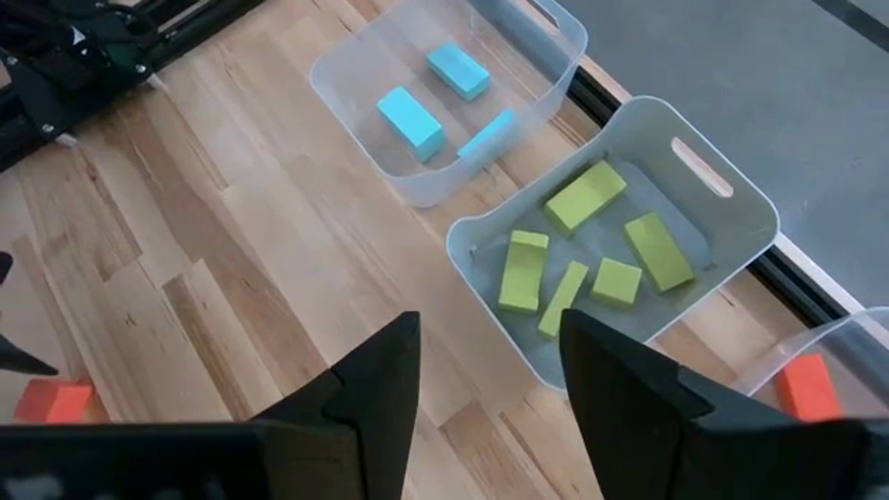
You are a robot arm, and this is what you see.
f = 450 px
If you crop this photo a little at a time from the bottom edge, which of the light blue block at (x=461, y=71) or the lime green block at (x=593, y=189) gets cut off first?
A: the lime green block B: the light blue block
-> A
If the wrist turned the camera toward the lime green block at (x=593, y=189), would it be turning left or right?
A: left B: right
-> B
